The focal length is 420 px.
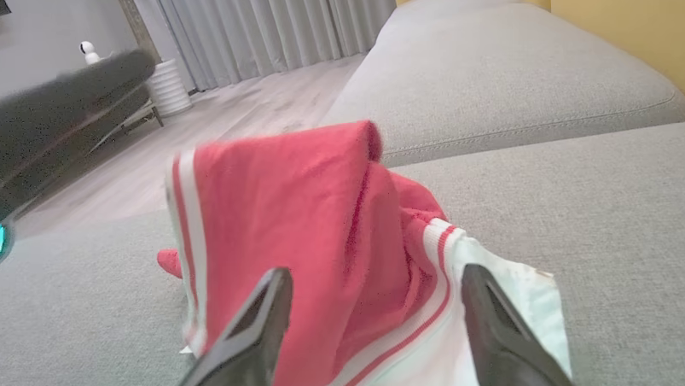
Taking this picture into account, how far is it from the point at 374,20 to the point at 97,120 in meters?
3.717

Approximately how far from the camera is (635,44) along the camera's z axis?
0.719 meters

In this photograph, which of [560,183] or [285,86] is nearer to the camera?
[560,183]

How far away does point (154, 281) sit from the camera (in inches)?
12.93

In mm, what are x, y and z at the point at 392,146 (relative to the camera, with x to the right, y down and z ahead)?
(70, -63, 589)

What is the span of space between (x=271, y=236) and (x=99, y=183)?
2.341m

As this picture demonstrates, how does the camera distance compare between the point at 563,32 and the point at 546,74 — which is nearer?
the point at 546,74

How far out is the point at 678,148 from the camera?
311 millimetres

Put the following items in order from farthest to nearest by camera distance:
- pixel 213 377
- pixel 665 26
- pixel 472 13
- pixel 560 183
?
pixel 472 13 > pixel 665 26 > pixel 560 183 > pixel 213 377

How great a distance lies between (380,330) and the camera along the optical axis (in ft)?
0.623

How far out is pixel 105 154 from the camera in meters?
2.759

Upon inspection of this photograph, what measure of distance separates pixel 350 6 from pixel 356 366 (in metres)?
3.758

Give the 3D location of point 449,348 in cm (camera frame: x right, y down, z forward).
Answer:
(4.7, 6.8, 17.5)

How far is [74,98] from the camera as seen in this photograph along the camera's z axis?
0.482 ft

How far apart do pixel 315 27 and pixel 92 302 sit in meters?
3.693

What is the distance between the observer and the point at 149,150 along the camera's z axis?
254.2cm

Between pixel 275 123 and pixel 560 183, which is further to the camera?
pixel 275 123

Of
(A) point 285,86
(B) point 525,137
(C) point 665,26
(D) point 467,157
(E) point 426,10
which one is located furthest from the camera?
(A) point 285,86

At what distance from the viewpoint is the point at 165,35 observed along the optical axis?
149.28 inches

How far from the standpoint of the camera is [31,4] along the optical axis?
2.666m

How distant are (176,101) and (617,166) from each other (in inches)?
135.70

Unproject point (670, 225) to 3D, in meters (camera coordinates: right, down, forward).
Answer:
(0.189, 0.017, 0.227)

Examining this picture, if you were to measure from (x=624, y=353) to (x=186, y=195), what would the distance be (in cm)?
20.3
